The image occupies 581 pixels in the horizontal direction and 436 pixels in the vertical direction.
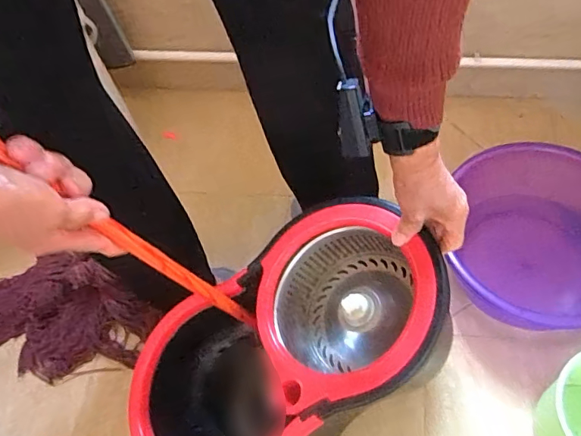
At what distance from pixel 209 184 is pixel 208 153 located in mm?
73

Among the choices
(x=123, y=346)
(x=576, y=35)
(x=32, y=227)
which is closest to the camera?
(x=32, y=227)

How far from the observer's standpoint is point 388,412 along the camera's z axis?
0.722 m

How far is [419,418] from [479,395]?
11.1 cm

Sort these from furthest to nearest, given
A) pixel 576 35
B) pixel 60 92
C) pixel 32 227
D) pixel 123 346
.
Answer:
1. pixel 576 35
2. pixel 123 346
3. pixel 60 92
4. pixel 32 227

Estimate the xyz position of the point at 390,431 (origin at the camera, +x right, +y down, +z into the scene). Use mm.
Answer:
(166, 355, 704)

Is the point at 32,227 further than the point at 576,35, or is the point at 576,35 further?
the point at 576,35

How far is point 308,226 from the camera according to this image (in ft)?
1.952

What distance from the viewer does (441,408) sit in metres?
0.703

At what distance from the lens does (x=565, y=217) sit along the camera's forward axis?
89.1cm

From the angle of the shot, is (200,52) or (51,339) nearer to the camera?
(51,339)

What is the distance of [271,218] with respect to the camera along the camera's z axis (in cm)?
99.7

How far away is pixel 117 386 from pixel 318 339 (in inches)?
15.78

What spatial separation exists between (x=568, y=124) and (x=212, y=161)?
2.716ft

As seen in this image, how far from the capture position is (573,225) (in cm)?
87.0

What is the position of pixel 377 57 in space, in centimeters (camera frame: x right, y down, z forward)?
(7.1, -12.4, 36.8)

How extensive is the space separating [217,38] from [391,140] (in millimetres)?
747

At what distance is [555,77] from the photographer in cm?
103.7

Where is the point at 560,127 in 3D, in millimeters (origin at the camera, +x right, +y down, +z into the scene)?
(643, -217, 1022)

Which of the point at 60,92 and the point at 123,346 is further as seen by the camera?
the point at 123,346

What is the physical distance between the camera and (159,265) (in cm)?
51.4

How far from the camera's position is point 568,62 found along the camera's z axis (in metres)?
1.022

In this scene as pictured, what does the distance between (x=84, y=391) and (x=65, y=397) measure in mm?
32
